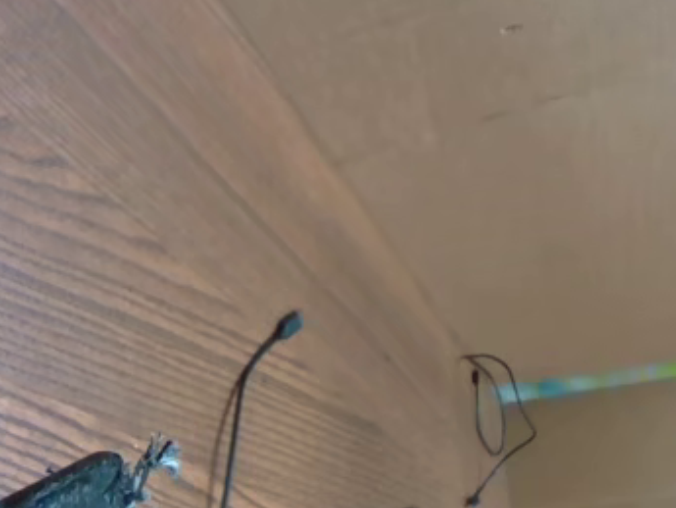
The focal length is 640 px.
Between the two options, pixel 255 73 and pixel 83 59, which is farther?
pixel 255 73

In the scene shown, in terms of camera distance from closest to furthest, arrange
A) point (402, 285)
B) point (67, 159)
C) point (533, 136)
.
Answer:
point (67, 159)
point (533, 136)
point (402, 285)

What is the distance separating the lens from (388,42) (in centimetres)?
59.6

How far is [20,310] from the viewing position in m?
0.321

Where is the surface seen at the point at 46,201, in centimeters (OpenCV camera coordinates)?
(-14.5, -2.6, 35.0)

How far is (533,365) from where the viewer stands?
1132mm

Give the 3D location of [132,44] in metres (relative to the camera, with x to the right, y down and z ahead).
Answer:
(-0.130, -0.135, 0.441)

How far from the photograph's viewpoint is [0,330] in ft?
1.019

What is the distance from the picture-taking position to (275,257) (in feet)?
1.804

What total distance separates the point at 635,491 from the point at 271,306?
0.869 meters

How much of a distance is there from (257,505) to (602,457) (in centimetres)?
87.9

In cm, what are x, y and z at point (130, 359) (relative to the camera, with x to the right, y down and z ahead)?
(-11.3, 5.9, 37.6)

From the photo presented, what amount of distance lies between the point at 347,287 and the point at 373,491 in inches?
8.10

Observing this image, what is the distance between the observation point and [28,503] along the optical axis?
0.081 metres

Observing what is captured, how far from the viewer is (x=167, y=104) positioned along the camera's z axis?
1.514 feet

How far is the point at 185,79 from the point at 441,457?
57.9 cm

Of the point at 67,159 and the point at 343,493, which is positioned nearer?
the point at 67,159

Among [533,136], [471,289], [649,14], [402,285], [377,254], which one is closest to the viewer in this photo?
[649,14]

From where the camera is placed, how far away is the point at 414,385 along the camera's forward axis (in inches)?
31.38

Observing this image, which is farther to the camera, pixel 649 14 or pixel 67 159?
pixel 649 14

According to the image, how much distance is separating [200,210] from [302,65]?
0.225 m

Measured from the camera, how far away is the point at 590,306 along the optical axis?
955 mm

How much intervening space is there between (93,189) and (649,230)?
2.248 ft
